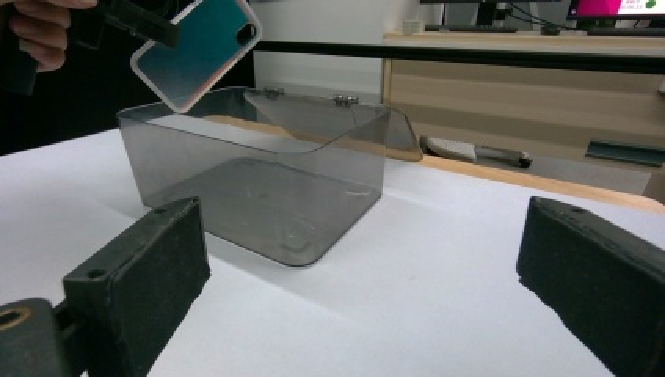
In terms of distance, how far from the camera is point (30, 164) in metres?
0.461

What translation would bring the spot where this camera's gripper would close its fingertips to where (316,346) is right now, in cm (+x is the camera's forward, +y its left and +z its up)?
(9.6, 1.8, -8.8)

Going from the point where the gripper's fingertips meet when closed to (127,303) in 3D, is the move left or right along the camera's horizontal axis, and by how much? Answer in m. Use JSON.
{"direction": "left", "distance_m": 0.047}

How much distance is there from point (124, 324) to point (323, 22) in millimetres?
1616

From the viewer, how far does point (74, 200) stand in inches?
14.62

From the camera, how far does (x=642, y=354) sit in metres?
0.064

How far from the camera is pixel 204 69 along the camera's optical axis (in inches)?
14.83

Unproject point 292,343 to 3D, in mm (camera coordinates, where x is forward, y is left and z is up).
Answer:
(210, 24, -95)

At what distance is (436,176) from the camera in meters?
0.429

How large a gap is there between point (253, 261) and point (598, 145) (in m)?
1.367

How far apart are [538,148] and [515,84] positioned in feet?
0.864

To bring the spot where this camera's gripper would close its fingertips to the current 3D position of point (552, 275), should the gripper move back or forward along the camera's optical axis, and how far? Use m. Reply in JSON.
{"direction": "back", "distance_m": 0.029}

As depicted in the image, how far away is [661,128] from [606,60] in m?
0.439

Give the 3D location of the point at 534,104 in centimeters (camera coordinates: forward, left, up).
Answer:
(123.4, -74.2, 30.9)

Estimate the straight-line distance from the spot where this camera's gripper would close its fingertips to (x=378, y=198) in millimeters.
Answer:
260

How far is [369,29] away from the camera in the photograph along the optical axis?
55.55 inches

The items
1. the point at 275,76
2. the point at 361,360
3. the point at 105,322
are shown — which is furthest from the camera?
the point at 275,76

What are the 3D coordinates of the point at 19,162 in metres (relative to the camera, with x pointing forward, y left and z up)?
(0.464, 0.427, 0.036)

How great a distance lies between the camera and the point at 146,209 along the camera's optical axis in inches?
13.95

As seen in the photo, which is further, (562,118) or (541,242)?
(562,118)

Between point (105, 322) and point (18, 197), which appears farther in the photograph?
point (18, 197)

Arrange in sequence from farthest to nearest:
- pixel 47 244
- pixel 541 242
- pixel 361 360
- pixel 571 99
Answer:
pixel 571 99, pixel 47 244, pixel 361 360, pixel 541 242

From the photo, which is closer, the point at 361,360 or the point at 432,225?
the point at 361,360

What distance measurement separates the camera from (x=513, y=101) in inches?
49.91

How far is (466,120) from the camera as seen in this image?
4.562 feet

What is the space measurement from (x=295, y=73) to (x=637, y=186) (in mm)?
1758

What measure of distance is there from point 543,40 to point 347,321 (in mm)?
1291
